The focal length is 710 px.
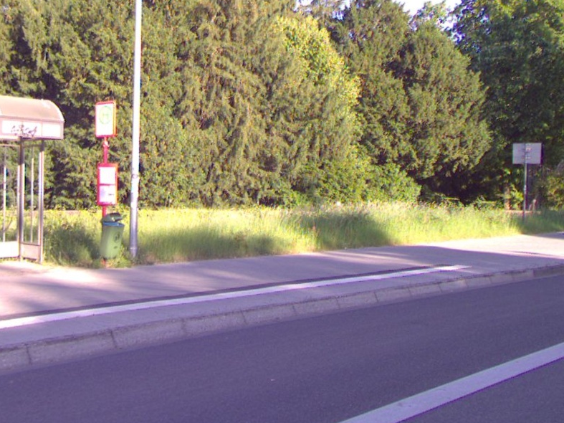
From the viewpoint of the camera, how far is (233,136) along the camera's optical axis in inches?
1672

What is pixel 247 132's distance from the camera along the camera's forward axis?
40.4 meters

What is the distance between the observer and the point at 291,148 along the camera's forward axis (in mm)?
41312

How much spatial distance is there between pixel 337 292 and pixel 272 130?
111 ft

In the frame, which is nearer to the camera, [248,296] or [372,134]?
[248,296]

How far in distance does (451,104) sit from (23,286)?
1752 inches

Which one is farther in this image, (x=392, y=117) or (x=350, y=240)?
(x=392, y=117)

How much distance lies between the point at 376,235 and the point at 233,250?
602 cm

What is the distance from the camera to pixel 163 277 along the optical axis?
11030mm

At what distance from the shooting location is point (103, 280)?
10378 mm

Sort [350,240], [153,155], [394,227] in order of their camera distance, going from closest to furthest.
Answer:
[350,240] < [394,227] < [153,155]

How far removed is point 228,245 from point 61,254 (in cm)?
396

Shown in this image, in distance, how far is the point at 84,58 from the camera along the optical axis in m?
36.8

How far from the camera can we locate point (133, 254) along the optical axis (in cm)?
1318

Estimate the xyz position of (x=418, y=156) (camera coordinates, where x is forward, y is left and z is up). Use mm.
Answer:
(50639, -8806, 3584)

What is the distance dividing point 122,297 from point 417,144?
4265 centimetres

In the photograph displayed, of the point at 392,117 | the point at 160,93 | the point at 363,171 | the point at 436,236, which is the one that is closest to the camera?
the point at 436,236

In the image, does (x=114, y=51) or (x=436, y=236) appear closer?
(x=436, y=236)

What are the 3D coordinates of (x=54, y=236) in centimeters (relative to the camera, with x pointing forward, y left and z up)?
(1385, 458, -50)

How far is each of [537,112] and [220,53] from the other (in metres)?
32.9

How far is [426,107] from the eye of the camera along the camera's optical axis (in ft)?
162

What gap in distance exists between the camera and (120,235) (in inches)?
578

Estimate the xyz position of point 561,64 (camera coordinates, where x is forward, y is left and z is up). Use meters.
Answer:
(61.20, -21.26, 11.14)
